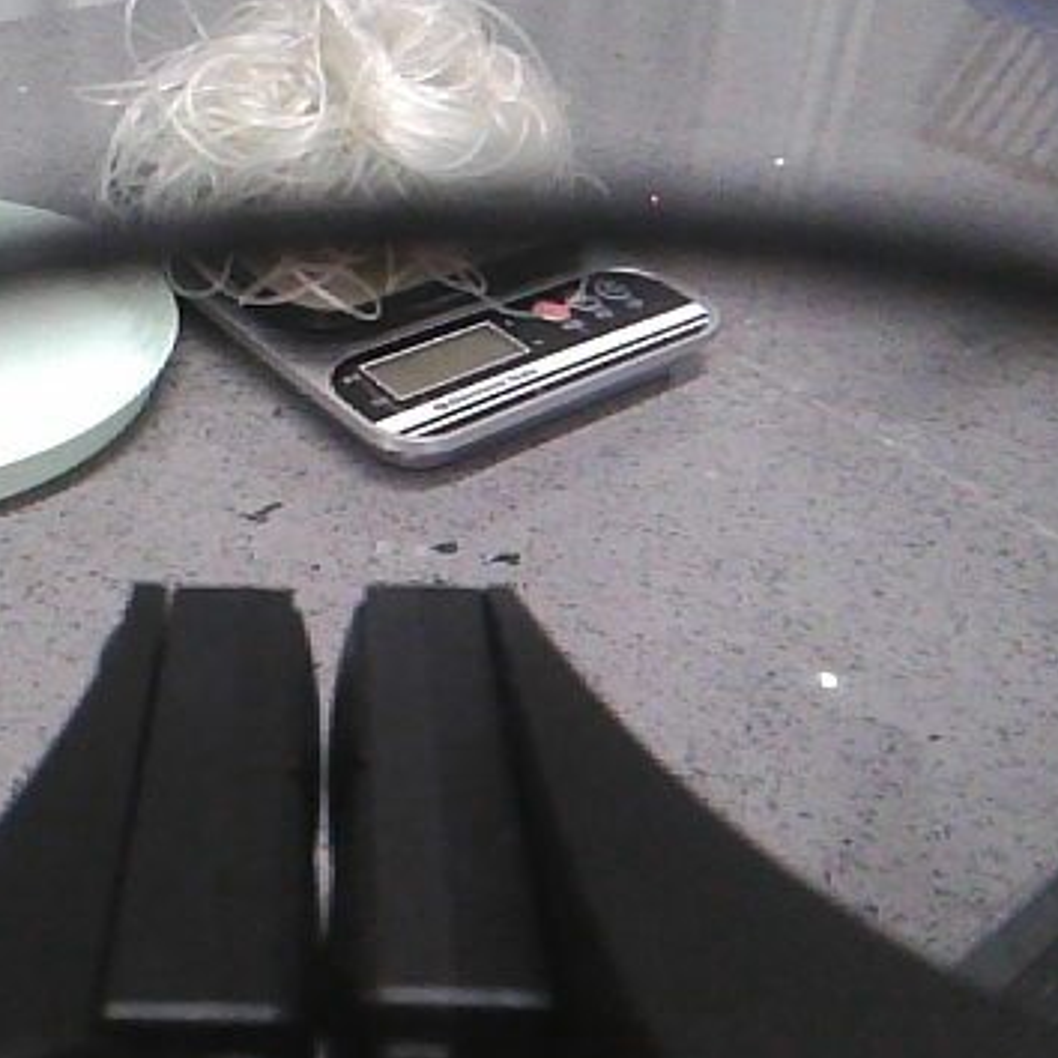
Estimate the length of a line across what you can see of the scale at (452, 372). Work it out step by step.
Physical size ~ 14.7 cm
Edge pixels: (288, 385), (714, 327)
Size in pixels = sqrt((714 - 288)**2 + (385 - 327)**2) = 430 px
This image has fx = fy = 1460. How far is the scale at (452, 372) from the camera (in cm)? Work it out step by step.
Depth = focal length * physical size / size in pixels = 1460 * 14.7 / 430 = 49.9 cm
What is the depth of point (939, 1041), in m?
0.066
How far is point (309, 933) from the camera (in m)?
0.079
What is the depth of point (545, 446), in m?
0.462
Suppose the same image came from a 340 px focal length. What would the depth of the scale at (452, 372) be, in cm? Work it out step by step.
Depth = focal length * physical size / size in pixels = 340 * 14.7 / 430 = 11.6 cm
